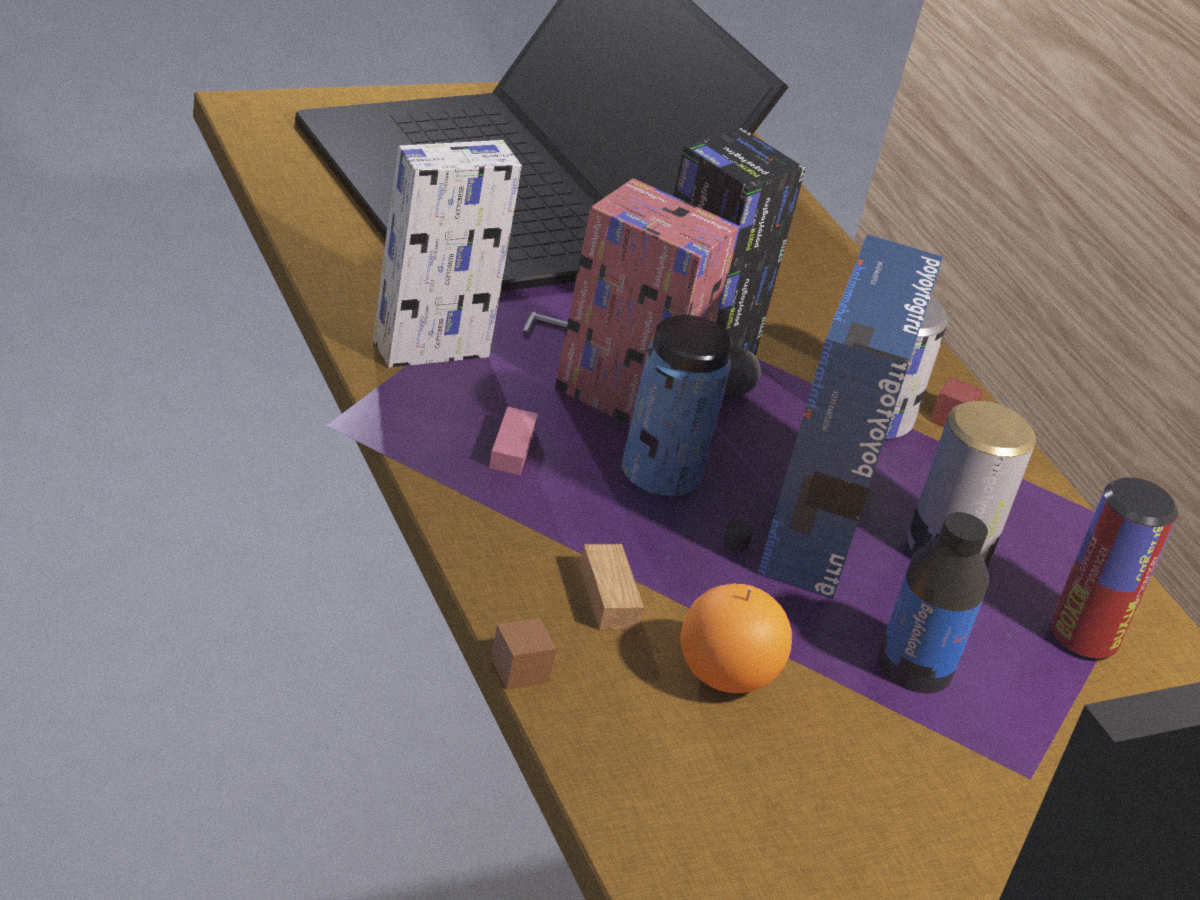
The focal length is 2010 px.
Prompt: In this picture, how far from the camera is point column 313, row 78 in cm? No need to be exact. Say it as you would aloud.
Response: Three hundred seventy-six centimetres.

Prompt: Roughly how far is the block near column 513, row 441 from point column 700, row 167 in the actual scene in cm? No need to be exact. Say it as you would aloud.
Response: Twenty-seven centimetres.

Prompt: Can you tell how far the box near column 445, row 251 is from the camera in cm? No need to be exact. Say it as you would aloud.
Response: One hundred fifty-six centimetres.

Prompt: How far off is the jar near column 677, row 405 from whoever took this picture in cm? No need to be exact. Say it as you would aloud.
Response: One hundred forty-eight centimetres.

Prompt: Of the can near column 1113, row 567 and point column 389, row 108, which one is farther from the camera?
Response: Point column 389, row 108.

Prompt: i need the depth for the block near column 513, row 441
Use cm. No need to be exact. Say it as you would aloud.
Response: One hundred fifty-three centimetres.

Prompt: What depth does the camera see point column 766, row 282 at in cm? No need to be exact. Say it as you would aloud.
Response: One hundred sixty-five centimetres.

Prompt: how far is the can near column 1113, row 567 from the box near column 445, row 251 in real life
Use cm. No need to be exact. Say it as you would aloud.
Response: Fifty-six centimetres.

